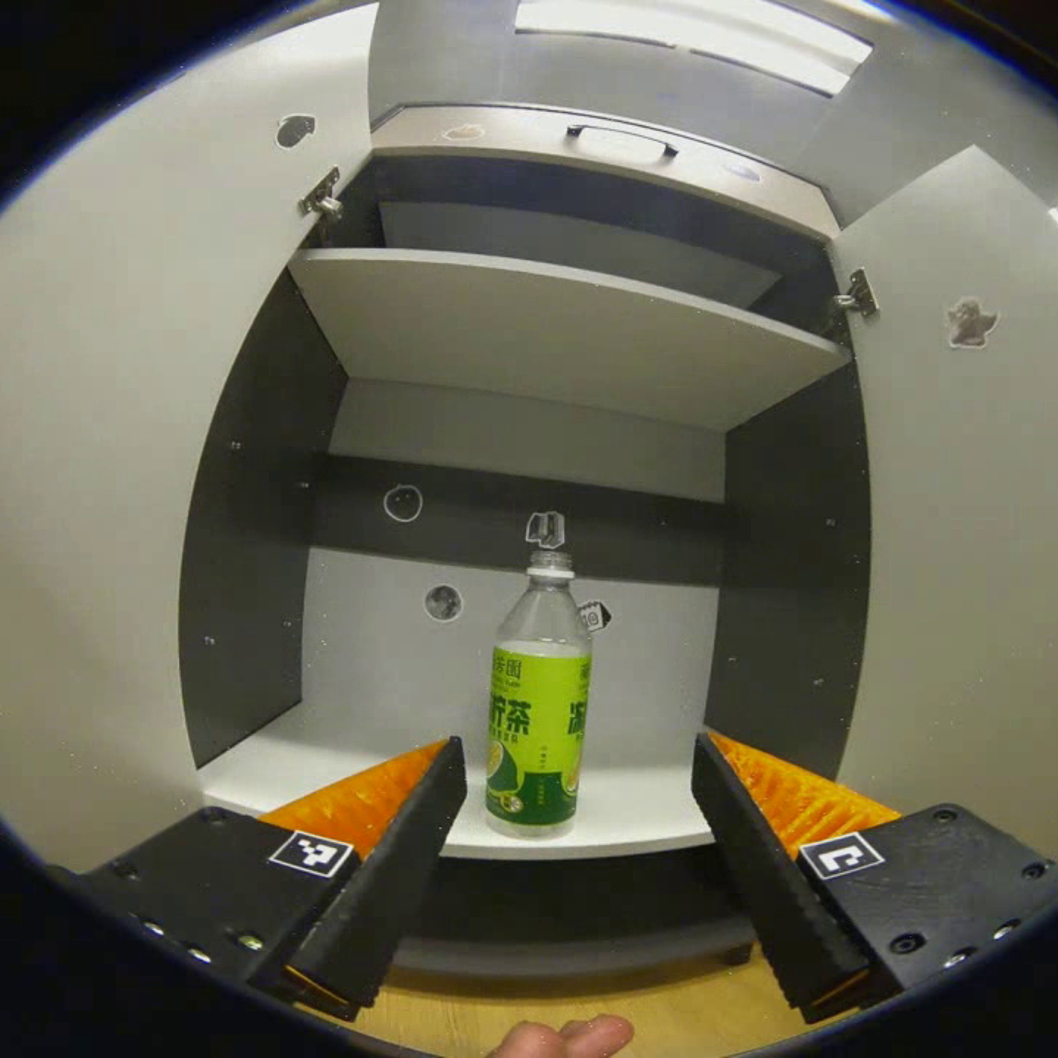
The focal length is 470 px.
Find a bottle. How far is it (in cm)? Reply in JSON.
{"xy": [538, 691], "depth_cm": 24.4}
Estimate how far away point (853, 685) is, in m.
0.30
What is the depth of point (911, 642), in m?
0.25
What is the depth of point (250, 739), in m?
0.30
